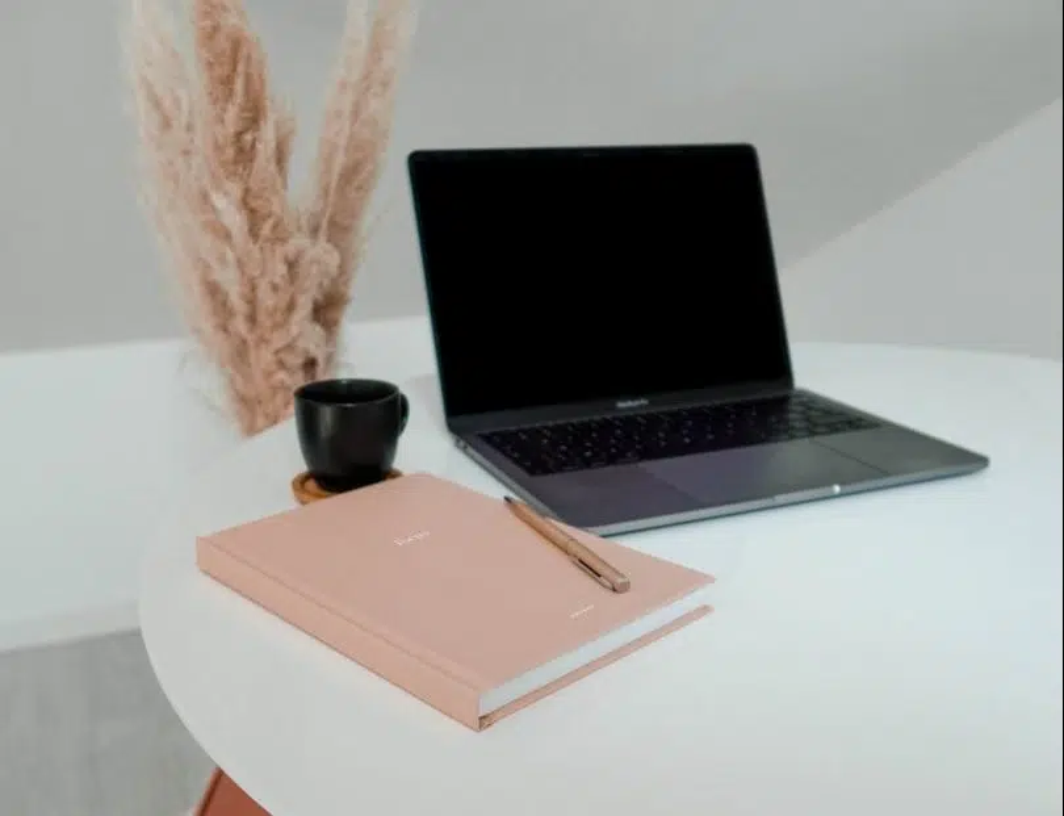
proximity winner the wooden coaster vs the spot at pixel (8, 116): The wooden coaster.
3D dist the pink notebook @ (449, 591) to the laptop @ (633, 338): 0.451 meters.
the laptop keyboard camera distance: 1.169 meters.
